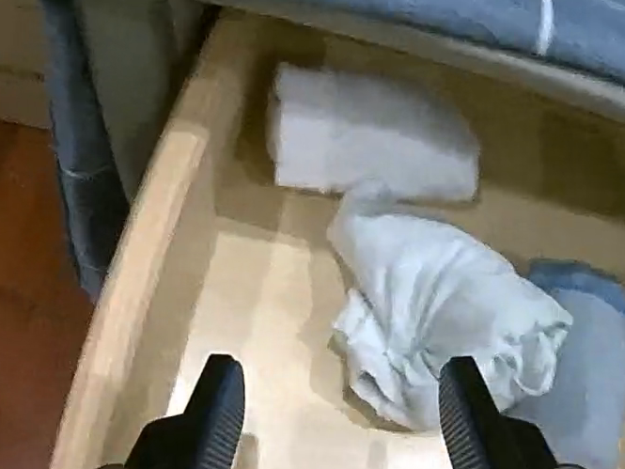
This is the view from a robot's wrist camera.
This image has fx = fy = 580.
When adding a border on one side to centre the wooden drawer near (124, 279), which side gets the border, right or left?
Left

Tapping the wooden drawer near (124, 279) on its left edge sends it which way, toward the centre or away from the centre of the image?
Toward the centre

